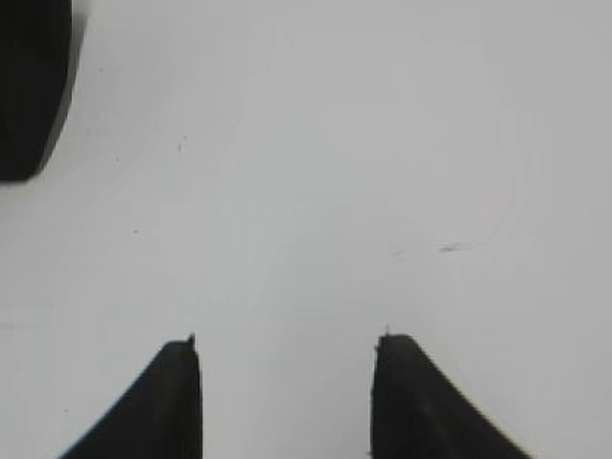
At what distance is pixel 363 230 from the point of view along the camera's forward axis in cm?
43.1

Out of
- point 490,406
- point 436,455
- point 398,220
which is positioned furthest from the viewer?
point 398,220

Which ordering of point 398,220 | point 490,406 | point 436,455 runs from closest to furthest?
point 436,455, point 490,406, point 398,220

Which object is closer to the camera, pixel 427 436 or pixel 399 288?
pixel 427 436

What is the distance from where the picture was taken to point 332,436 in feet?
1.186

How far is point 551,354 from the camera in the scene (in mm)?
393

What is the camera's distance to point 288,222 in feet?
1.417

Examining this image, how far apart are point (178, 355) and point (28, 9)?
1.138ft

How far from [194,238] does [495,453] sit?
1.146 feet

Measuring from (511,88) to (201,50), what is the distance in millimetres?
216

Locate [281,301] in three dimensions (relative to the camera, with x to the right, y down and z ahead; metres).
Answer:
(-0.014, 0.040, 0.402)

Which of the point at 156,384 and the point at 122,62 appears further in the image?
the point at 122,62

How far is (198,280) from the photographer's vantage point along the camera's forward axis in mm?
407

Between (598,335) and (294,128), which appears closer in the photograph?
(598,335)

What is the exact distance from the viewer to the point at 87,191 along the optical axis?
1.431 ft

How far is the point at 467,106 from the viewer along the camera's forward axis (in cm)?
49.1

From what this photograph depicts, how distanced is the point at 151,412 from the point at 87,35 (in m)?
0.467

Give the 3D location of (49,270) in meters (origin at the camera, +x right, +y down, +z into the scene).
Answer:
(-0.145, 0.023, 0.405)

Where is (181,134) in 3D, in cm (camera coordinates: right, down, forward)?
(-8.0, -6.1, 46.5)

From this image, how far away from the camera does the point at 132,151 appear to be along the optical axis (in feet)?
1.492

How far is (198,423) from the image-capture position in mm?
112

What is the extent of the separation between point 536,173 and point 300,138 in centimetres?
15.2

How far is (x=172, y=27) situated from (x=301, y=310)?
0.795 ft
